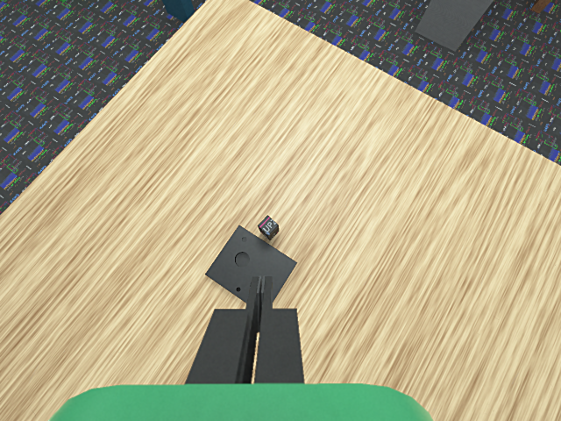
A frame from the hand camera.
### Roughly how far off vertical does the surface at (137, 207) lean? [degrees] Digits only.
90

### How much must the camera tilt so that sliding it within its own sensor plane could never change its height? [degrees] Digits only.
15

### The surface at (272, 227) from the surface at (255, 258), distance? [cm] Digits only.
6

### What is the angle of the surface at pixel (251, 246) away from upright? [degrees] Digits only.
89

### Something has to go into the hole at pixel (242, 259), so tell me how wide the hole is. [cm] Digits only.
2

